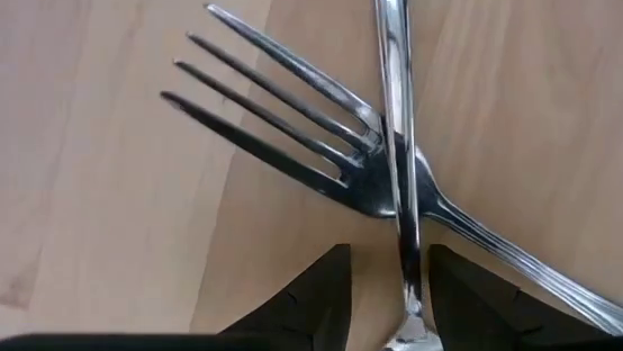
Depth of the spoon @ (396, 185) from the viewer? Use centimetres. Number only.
9.7
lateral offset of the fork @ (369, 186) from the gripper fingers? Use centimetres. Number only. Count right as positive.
-0.8
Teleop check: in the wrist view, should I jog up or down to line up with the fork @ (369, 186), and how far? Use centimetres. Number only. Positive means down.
-2.5
